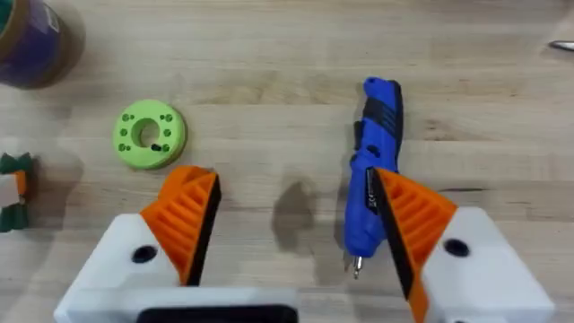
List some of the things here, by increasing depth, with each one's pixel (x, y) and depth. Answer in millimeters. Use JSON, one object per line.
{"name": "blue screwdriver", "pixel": [378, 135], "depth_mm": 364}
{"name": "green plastic ring", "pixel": [171, 141], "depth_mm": 402}

